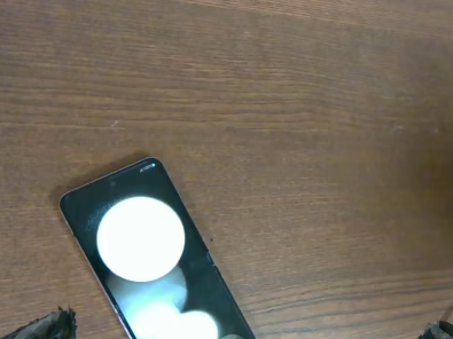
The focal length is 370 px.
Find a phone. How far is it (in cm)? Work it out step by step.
Location: (125, 213)
Endpoints: (114, 310), (211, 258)
Apparent span = sqrt((211 - 114)^2 + (310 - 258)^2) = 110 px
Real span ≈ 7.1 cm
Depth = focal length * real span / apparent span = 370 * 7.1 / 110 = 23.9 cm
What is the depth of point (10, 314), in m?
0.221
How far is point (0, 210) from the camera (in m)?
0.228
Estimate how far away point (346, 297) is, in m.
0.304
